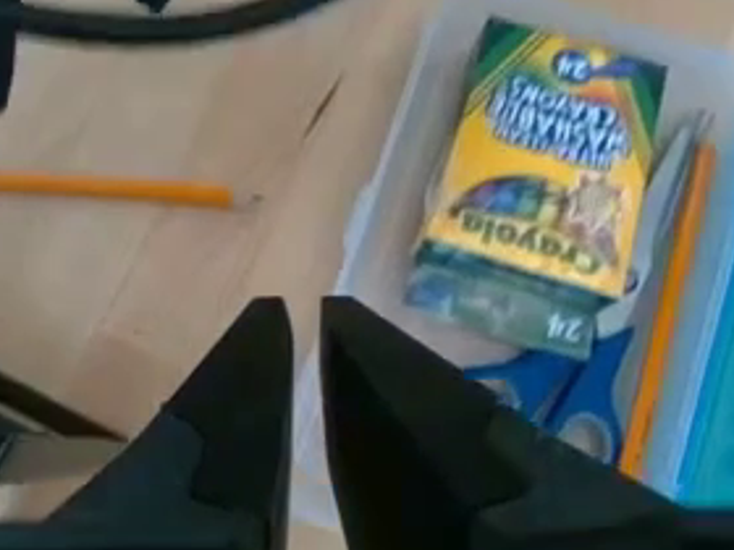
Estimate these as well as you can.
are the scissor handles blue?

yes, the scissor handles are blue.

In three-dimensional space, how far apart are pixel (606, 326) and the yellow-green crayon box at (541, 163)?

around 7 cm

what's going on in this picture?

a dark two-fingered gripper is over a wooden surface with a plastic bin of school supplies, including crayons, scissors and a pencil, and another pencil lying outside it.

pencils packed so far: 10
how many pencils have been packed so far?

10 pencils have been packed so far.

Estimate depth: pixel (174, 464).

around 6 cm

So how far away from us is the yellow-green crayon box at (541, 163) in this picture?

around 32 cm

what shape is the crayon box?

a rectangular box

